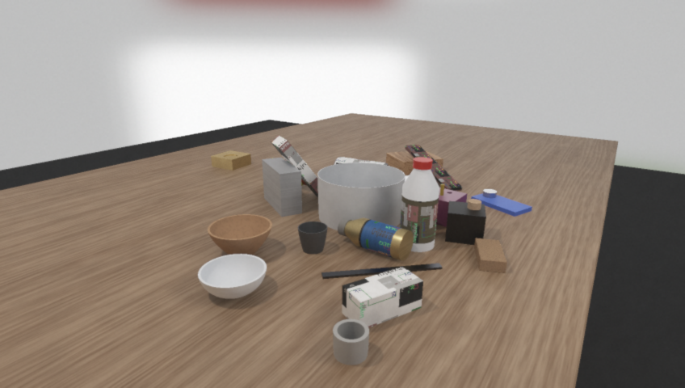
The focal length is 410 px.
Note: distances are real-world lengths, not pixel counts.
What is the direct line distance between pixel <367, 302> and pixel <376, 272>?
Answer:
13 cm.
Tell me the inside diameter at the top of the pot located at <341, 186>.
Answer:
16 cm.
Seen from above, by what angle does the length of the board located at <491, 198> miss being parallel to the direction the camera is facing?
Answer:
34 deg.
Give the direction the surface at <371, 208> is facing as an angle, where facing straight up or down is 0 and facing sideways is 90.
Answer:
89 deg.
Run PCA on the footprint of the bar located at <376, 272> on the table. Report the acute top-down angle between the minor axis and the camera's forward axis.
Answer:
10 deg.
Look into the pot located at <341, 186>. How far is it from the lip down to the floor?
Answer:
8 cm.
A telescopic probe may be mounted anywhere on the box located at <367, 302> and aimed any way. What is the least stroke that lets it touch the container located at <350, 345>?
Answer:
2 cm.
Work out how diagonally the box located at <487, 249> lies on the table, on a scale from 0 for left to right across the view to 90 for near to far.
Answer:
79 deg.
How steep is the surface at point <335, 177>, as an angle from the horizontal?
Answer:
89 deg.
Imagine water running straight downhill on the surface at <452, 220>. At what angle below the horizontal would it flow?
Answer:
90 deg.
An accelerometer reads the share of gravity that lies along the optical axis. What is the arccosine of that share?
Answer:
71 deg.
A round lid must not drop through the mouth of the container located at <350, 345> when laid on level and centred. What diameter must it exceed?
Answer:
3 cm.
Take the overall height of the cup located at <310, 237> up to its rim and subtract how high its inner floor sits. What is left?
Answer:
4 cm.
